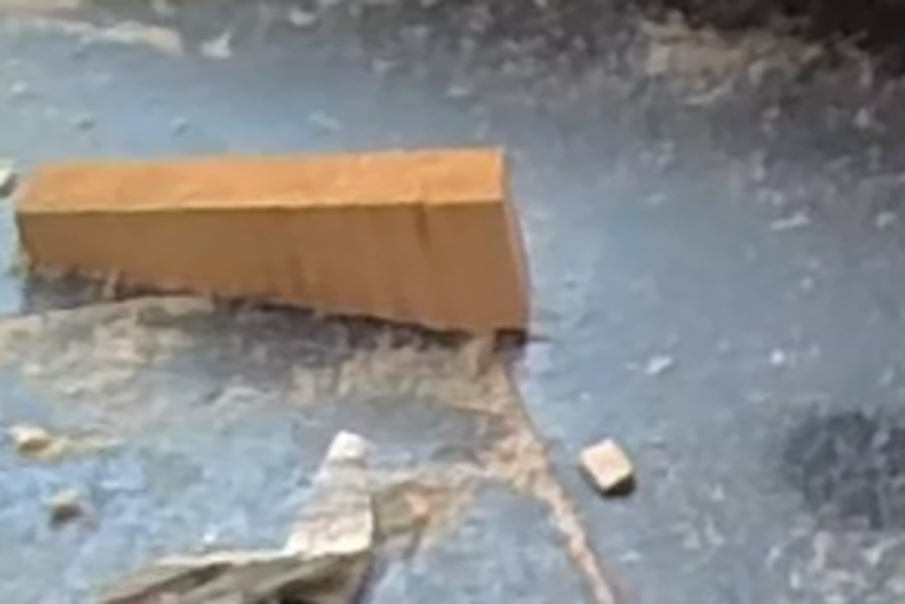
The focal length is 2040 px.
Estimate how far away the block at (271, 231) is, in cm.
40.9
